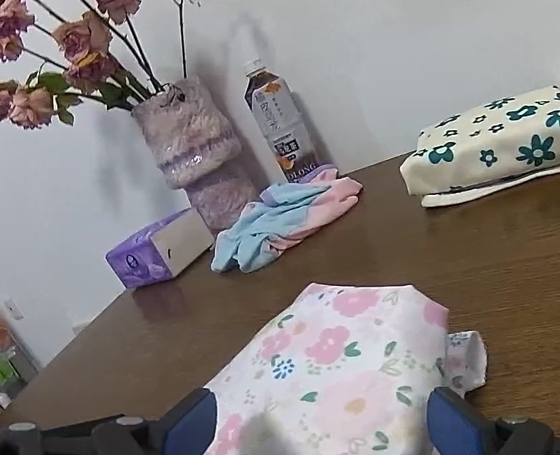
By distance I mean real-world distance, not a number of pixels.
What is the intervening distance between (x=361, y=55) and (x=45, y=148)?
32.14 inches

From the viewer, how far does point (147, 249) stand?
26.21 inches

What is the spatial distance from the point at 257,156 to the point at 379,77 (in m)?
0.25

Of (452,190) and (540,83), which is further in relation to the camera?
(540,83)

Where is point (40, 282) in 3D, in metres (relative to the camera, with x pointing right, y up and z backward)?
(-0.768, -0.157, -1.439)

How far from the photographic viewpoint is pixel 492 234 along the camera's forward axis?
13.46 inches

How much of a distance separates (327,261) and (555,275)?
0.754ft

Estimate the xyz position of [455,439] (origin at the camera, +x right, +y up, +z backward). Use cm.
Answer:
(4.1, -5.0, -10.3)

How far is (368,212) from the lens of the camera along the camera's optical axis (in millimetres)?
525

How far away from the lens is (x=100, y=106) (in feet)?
3.11

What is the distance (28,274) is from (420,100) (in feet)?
4.40

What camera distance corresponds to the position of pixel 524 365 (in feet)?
0.69

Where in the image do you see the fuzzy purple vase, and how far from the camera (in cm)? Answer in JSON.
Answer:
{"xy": [191, 140], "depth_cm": 72.9}

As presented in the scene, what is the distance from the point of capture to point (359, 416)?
16.1 centimetres

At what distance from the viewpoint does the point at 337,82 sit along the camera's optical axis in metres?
0.70

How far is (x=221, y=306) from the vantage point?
49.0cm

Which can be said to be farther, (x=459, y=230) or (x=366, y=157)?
(x=366, y=157)

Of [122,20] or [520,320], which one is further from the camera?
[122,20]
